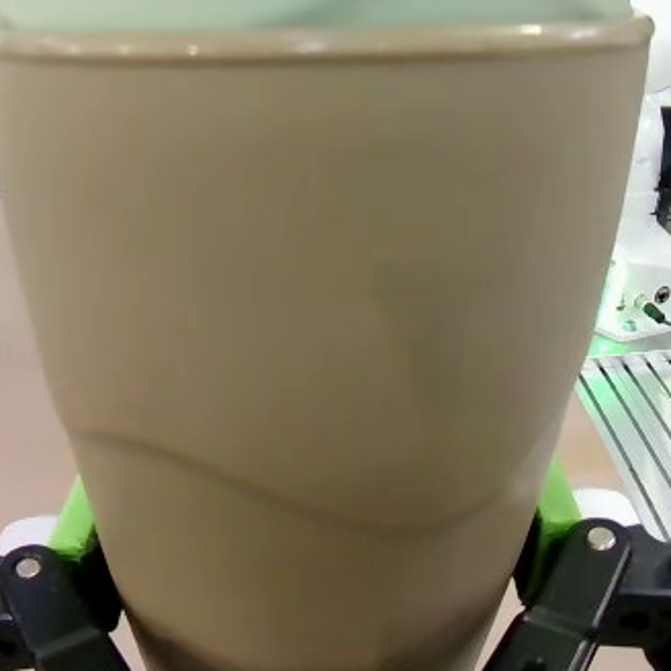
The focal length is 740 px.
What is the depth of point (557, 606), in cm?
8.2
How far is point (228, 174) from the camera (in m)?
0.06
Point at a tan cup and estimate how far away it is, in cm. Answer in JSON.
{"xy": [314, 252], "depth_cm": 6.3}
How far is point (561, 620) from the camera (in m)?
0.08
